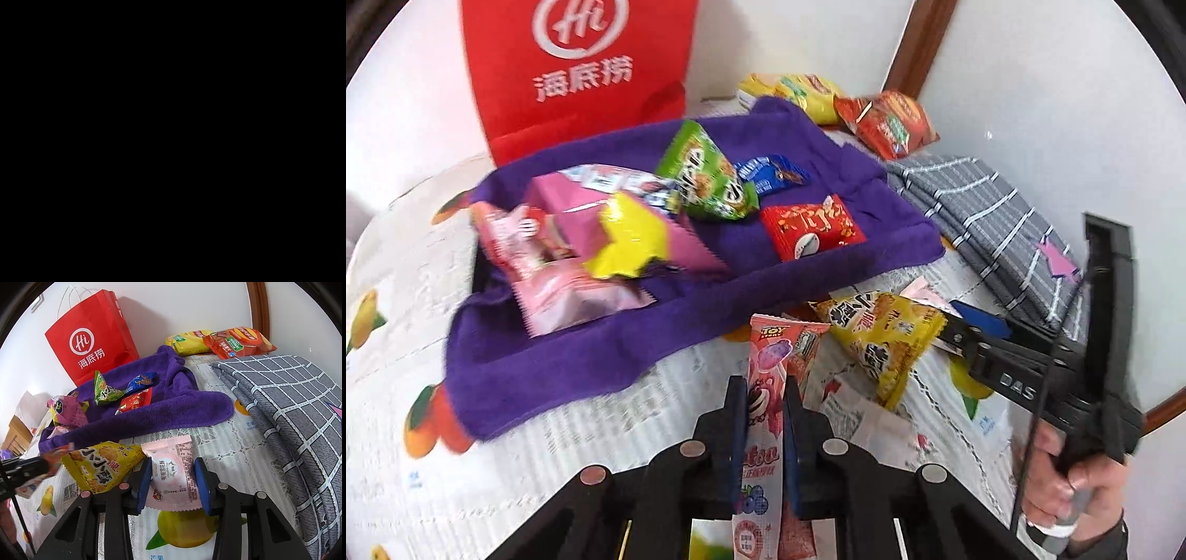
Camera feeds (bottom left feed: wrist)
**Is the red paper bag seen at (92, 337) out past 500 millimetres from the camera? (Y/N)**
N

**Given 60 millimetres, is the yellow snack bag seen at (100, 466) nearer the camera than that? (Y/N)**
N

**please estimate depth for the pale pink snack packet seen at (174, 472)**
107 millimetres

